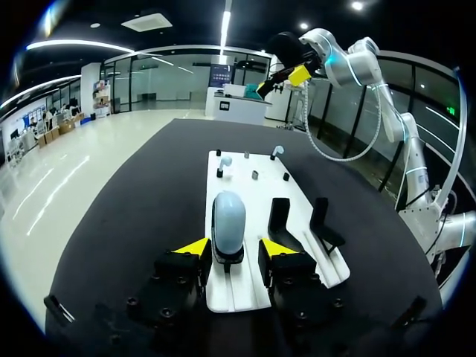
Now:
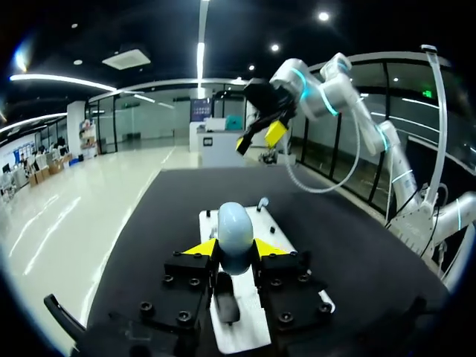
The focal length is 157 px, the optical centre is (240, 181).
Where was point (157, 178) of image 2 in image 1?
[168, 124]
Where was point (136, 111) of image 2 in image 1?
[153, 72]
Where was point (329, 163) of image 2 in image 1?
[343, 150]
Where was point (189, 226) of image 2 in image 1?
[196, 166]
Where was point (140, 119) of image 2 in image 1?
[157, 81]
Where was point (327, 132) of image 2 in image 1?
[346, 119]
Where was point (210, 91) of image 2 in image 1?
[231, 60]
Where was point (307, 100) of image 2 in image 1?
[332, 67]
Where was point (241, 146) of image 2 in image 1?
[263, 88]
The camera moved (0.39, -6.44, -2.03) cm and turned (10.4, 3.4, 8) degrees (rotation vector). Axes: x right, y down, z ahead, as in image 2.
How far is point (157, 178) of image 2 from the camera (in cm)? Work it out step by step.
Same point in image 1: (168, 124)
Lens distortion: too large to triangulate
Depth by eye ~ 57.8 cm
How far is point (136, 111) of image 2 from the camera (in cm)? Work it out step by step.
Same point in image 1: (153, 72)
Lens distortion: too large to triangulate
Depth by eye ~ 396.9 cm
